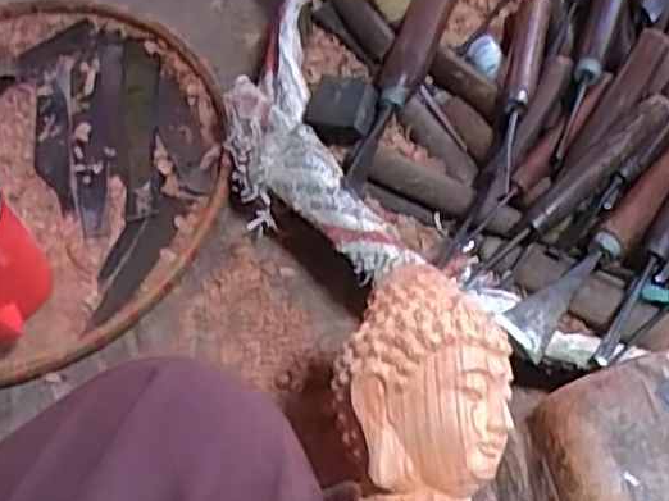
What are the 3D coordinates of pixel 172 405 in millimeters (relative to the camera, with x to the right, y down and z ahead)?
(-55, 53, 285)

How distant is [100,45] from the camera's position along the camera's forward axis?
65.8cm

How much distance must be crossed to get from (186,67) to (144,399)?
399mm

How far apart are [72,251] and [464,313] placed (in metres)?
0.34

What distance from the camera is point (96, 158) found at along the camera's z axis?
0.60 m

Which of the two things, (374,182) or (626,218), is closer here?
(626,218)

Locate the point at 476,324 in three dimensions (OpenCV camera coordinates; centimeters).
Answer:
(5.6, 2.9, 31.6)

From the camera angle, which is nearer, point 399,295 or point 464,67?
point 399,295

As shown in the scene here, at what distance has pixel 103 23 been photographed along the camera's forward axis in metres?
0.68

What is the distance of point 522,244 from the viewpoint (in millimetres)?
447

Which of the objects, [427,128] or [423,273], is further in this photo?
[427,128]

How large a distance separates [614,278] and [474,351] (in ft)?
0.57

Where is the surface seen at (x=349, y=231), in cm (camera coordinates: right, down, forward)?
(0.9, -1.1, 46.3)

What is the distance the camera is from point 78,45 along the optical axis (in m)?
0.66

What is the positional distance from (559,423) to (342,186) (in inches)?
7.36

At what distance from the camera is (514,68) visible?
48.8 centimetres

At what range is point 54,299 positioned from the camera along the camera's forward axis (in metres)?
0.55

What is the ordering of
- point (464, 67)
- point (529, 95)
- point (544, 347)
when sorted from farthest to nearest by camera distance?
point (464, 67) > point (529, 95) > point (544, 347)

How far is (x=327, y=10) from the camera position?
0.56m

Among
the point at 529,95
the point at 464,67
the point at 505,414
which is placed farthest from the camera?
the point at 464,67

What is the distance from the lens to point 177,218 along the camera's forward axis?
1.822 ft

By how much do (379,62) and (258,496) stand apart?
32.4 cm

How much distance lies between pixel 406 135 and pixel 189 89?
199mm
